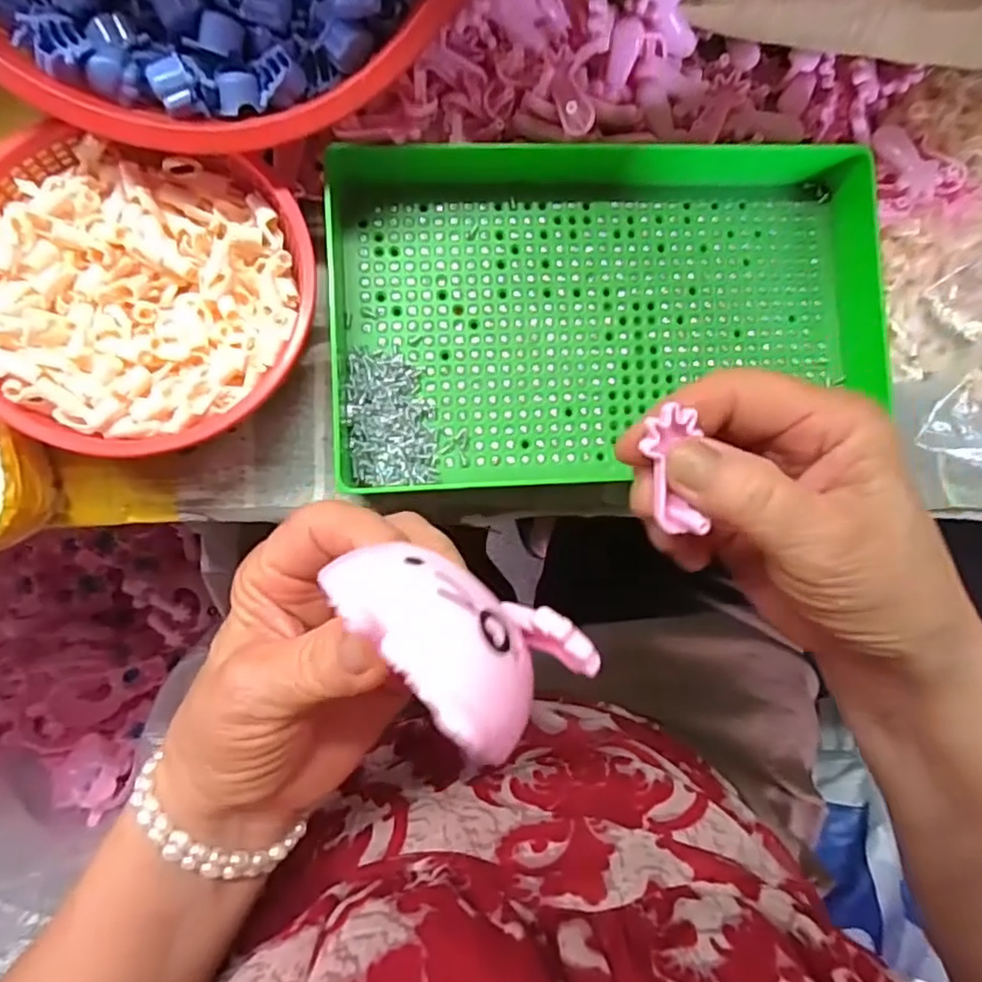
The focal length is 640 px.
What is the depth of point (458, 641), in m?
0.120
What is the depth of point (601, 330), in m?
0.272
